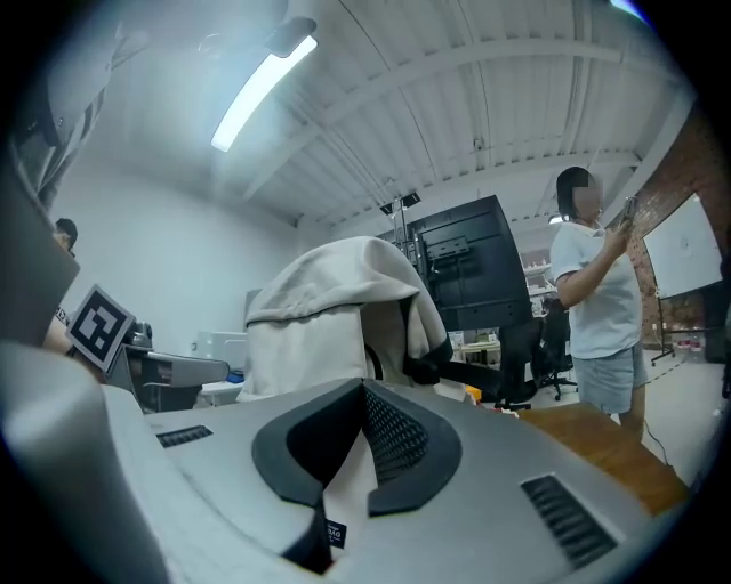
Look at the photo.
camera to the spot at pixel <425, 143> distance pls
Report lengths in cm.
about 154.7 centimetres

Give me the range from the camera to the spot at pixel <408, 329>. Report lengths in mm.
about 196 millimetres

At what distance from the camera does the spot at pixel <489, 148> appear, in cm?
about 147.5 centimetres

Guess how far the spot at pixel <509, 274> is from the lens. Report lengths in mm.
about 676 millimetres

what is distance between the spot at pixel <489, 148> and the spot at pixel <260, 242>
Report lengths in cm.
about 320.7 centimetres

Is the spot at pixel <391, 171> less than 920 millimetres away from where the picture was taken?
nope

